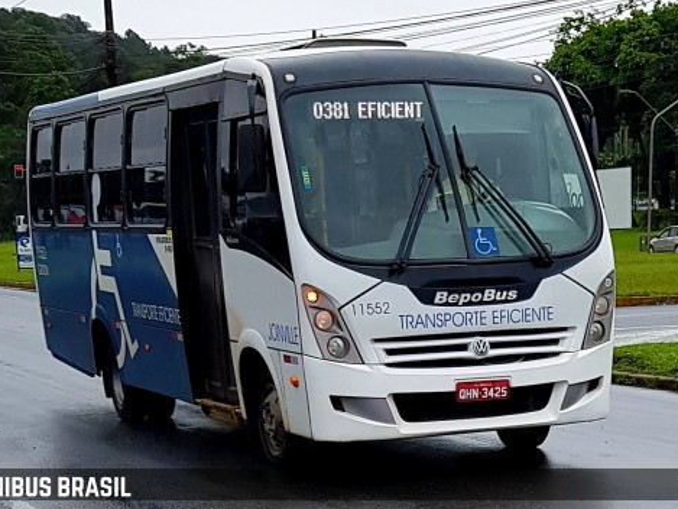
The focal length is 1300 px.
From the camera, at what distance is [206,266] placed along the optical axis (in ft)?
34.1

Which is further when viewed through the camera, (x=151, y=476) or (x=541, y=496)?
(x=151, y=476)

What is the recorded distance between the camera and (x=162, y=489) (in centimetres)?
911

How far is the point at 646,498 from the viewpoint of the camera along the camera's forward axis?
314 inches

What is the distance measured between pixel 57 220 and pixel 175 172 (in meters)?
3.57

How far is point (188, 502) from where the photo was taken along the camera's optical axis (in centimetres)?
858

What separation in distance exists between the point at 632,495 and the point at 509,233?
189 centimetres

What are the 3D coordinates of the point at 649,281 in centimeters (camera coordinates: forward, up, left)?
(3162, -65, -758)

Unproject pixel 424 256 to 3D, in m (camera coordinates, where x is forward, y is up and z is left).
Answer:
(8.46, -0.01, -0.55)

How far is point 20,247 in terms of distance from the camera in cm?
4314

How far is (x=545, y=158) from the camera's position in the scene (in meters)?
9.26

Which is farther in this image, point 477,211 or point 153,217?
point 153,217

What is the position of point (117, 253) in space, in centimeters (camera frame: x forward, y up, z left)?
(1215, 1, 205)

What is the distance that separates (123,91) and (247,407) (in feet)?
12.5

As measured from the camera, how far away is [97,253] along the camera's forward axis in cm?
1273

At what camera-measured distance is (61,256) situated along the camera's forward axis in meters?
13.9

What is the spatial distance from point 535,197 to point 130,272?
4.30 metres

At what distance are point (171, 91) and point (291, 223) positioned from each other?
2745 millimetres

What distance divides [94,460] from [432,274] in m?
3.70

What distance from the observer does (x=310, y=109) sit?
899cm
